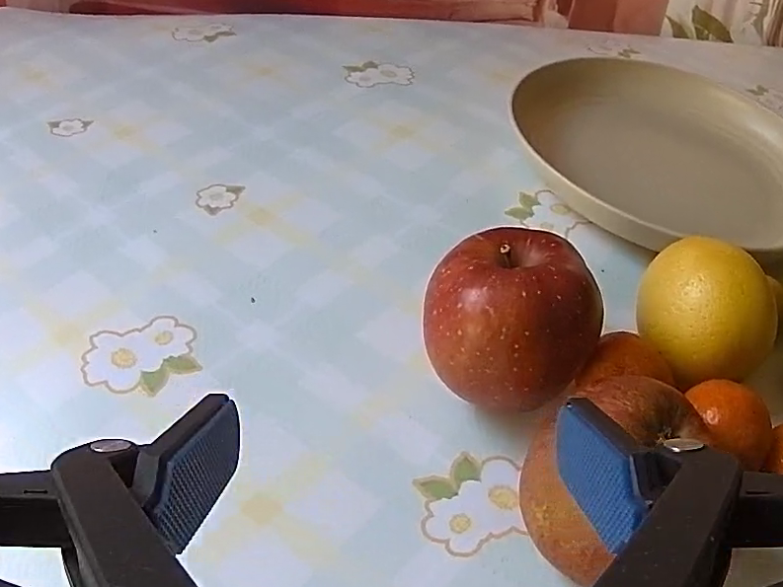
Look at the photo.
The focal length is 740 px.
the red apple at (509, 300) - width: 0.059 m
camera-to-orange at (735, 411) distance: 0.217 m
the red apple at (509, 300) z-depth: 0.223 m
